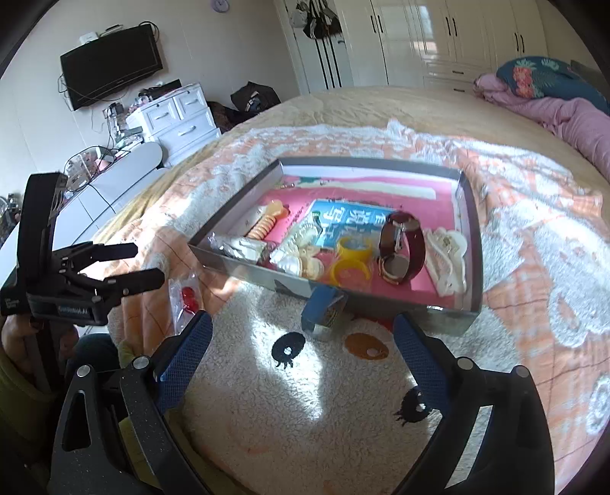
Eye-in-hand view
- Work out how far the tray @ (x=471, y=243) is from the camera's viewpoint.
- It's 7.4 in away.
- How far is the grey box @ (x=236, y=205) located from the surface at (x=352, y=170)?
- approx 7.2 in
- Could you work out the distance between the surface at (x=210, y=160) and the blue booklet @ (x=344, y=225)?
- Close to 19.7 in.
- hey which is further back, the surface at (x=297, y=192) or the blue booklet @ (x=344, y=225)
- The surface at (x=297, y=192), by depth.
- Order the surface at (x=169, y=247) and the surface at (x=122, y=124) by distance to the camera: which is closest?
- The surface at (x=169, y=247).
